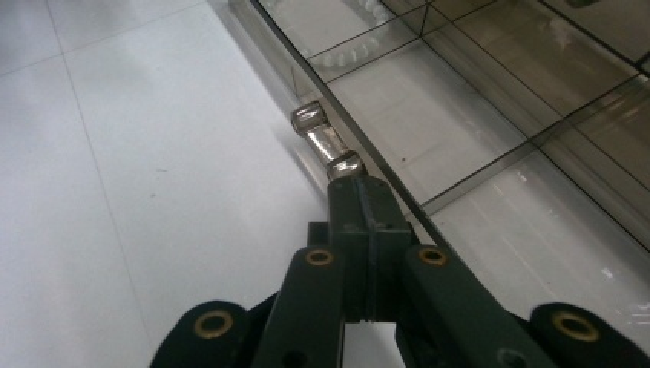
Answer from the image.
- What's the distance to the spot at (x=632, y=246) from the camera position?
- Its depth is about 11.0 centimeters.
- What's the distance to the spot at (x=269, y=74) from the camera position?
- Its depth is about 15.1 centimeters.
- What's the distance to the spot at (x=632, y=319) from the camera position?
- Its depth is about 10.0 centimeters.
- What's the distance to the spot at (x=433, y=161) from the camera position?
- Its depth is about 12.8 centimeters.
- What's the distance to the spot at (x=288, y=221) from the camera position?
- Its depth is about 11.9 centimeters.
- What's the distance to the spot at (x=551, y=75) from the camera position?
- Its depth is about 13.9 centimeters.
